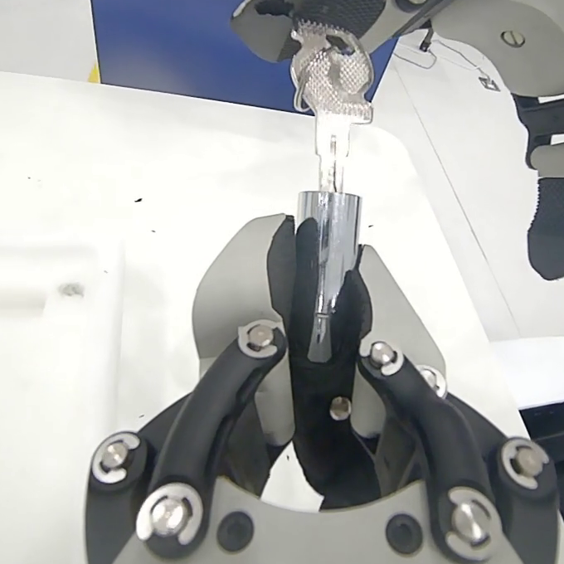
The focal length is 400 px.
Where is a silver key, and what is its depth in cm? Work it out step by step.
Pixel: (332, 71)
Edges: (332, 28), (332, 191)
Apparent size = 191 − 28 = 163 px
Actual size ≈ 4.9 cm
Distance from the camera = focal length × actual size / apparent size = 400 × 4.9 / 163 = 12.0 cm
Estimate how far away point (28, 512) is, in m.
0.208
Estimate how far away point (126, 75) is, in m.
0.565
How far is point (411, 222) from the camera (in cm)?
50.5
